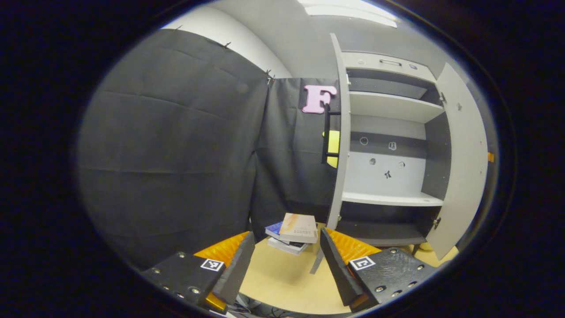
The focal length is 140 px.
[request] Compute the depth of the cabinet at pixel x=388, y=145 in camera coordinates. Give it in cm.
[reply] 54.7 centimetres
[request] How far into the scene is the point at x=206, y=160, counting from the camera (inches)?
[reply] 29.9 inches
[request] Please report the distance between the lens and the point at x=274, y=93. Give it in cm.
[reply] 118.0 centimetres
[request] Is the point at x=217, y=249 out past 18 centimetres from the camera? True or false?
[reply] false
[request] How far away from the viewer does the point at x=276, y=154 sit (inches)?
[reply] 43.2 inches
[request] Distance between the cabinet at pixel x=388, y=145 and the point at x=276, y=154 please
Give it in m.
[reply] 0.788 metres
